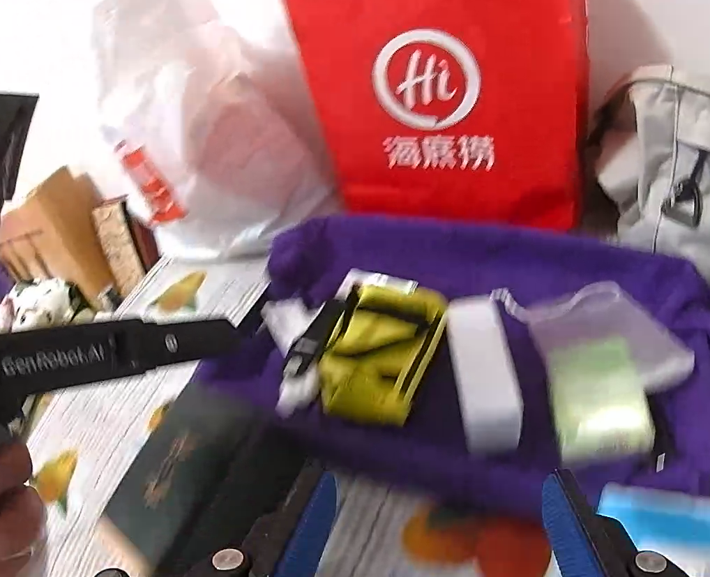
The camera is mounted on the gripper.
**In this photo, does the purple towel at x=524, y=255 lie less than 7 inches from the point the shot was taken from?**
no

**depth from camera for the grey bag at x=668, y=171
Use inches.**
10.3 inches, roughly.

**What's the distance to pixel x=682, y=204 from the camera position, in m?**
The camera is 0.255 meters from pixel x=682, y=204.

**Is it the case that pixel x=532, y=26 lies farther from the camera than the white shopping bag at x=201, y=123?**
no

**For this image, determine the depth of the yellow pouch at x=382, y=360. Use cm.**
Looks like 28.1 centimeters.

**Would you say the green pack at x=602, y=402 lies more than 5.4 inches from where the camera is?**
yes

